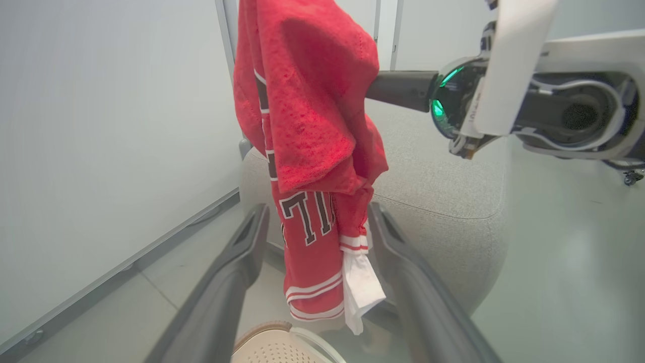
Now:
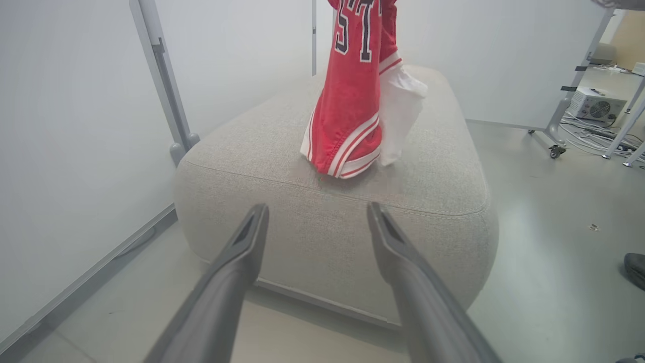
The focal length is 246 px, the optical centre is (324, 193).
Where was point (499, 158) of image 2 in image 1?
[560, 178]
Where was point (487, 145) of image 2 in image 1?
[549, 163]
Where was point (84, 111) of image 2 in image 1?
[183, 110]
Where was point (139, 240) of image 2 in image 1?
[208, 215]
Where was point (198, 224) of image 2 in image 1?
[254, 203]
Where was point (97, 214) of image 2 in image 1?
[182, 188]
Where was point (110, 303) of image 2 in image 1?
[182, 259]
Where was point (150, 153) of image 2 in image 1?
[225, 145]
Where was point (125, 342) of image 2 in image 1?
[190, 289]
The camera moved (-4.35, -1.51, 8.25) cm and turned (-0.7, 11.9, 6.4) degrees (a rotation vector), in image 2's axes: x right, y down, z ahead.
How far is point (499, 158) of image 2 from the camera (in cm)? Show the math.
Match in image 1: (560, 178)
Lens distortion: too large to triangulate
Depth by eye ~ 116.1 cm
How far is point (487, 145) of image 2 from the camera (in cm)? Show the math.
Match in image 1: (549, 163)
Lens distortion: too large to triangulate
Depth by eye ~ 127.1 cm
